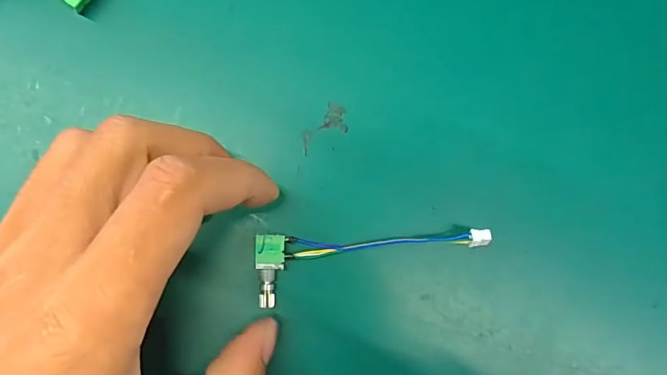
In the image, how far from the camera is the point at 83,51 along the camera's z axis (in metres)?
0.185

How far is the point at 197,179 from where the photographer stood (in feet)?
0.422

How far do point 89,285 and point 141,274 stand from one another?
1.2 centimetres

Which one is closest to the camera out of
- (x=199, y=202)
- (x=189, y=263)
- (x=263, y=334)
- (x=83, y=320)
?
(x=83, y=320)

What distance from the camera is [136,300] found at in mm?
113

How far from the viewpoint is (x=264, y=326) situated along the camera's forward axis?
6.35 inches

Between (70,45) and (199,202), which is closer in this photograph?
(199,202)

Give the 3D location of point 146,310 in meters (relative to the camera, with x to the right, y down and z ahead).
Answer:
(-0.049, 0.032, 0.117)

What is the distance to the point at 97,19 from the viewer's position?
7.38 inches

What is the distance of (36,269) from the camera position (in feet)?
0.382

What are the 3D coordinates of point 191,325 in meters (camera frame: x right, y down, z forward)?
(-0.057, 0.055, 0.181)

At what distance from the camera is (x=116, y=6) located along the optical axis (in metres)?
0.189

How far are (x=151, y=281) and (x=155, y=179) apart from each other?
27mm

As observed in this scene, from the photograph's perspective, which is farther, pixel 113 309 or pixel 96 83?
pixel 96 83

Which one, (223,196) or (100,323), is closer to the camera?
(100,323)

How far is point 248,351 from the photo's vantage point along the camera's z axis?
152 millimetres

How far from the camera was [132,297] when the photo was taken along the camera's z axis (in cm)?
11.3

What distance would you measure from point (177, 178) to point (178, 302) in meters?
0.075

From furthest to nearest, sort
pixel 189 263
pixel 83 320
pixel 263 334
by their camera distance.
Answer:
pixel 189 263 > pixel 263 334 > pixel 83 320

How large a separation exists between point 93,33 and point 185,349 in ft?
0.448

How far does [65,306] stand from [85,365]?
0.048 feet

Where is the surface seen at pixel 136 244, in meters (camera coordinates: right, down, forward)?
(-0.051, 0.015, 0.116)
